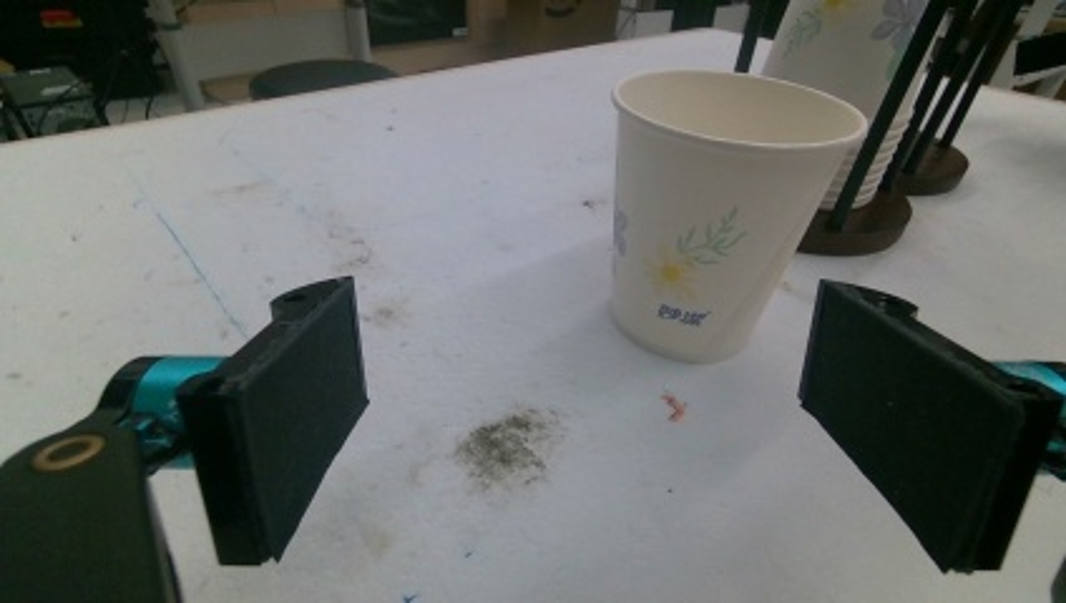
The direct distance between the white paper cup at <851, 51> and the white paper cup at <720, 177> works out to 13.6 centimeters.
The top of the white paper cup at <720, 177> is 7.9 centimeters above the table.
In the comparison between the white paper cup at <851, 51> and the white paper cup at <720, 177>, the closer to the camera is the white paper cup at <720, 177>.
